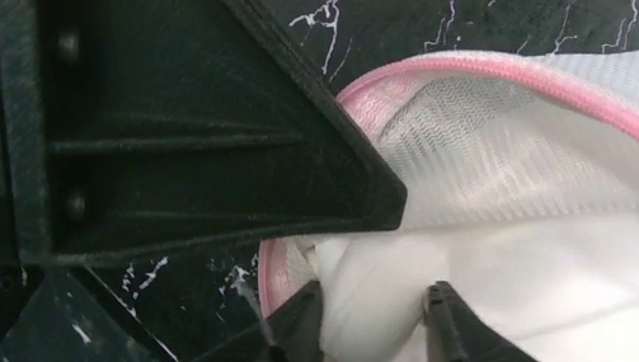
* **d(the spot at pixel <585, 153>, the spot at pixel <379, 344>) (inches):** 2.9
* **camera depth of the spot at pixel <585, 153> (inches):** 5.1
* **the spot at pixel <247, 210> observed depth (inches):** 5.0
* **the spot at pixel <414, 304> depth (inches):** 5.8
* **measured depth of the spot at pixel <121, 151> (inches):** 4.1
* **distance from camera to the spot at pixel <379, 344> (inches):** 5.8
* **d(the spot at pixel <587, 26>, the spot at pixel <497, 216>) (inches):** 4.4
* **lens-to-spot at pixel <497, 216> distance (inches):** 5.6
